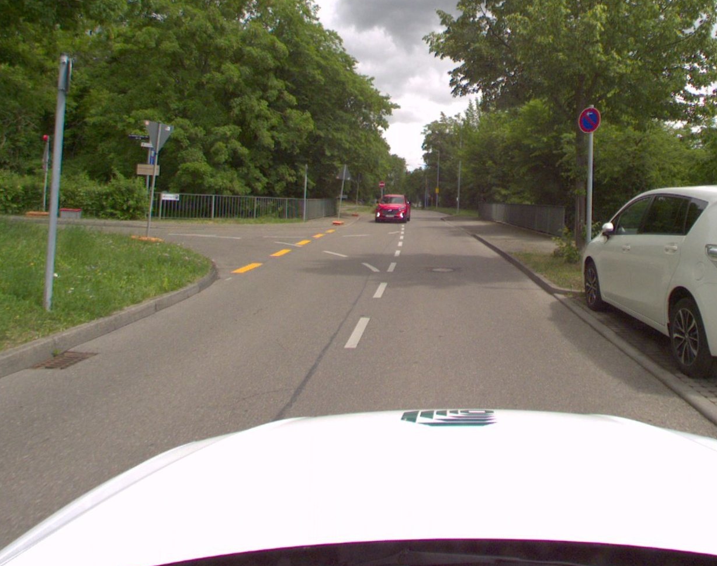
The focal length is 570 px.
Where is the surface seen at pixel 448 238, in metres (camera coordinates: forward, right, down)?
(20.60, 3.41, -1.63)

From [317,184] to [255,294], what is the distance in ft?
87.4

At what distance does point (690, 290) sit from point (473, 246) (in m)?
12.7

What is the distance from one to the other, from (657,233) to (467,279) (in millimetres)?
5298

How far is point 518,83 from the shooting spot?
1229 cm

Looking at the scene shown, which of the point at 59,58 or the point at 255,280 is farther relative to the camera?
the point at 255,280

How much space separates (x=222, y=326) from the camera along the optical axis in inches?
282

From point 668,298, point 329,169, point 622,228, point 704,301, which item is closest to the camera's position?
point 704,301

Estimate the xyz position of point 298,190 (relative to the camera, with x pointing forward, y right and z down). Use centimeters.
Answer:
(3332, -327, -539)

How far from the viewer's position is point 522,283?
9.85 meters

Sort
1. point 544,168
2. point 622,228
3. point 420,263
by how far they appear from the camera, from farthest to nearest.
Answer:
point 544,168, point 420,263, point 622,228

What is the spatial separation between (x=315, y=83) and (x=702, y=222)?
1215 inches

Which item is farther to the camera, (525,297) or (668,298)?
(525,297)

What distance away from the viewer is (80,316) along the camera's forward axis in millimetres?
6831

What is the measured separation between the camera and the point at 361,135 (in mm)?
34032

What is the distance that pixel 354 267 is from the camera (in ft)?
40.7

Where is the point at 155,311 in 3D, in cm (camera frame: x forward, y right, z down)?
(805, -258, 31)

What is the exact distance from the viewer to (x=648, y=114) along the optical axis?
965 centimetres

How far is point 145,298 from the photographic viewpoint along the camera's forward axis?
26.5 ft

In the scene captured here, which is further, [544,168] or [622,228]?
[544,168]

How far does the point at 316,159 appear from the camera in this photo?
33.6 meters

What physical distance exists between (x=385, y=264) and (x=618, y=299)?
7.03 m

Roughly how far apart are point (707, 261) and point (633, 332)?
197cm
